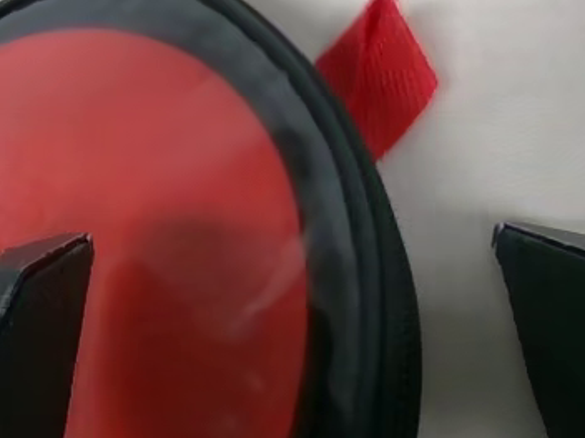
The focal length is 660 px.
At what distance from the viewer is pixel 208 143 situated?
0.110 metres

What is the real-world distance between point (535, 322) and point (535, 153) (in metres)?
0.034

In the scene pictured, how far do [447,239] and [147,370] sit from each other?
5.3 cm

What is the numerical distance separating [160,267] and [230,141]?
0.078ft

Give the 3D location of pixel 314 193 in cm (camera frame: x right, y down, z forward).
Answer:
(0.3, -0.4, 9.7)

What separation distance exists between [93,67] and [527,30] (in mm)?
83

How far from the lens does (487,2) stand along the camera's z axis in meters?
0.125

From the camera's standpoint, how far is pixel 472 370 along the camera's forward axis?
10.4 cm

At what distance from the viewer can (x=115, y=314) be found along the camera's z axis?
105 mm

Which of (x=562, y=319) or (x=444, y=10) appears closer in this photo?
(x=562, y=319)

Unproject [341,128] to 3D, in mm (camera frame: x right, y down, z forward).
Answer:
(7, -14, 98)

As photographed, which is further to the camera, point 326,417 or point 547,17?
point 547,17

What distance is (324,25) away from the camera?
0.135 meters

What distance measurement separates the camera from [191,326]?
100mm

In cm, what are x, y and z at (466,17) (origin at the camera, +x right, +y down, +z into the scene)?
(3.2, -3.8, 12.5)

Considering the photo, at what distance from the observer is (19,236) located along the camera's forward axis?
4.75 inches

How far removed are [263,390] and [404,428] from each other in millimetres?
19

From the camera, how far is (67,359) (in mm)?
87

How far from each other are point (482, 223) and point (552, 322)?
0.026 metres

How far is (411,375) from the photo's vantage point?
8.8 cm

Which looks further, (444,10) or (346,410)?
(444,10)
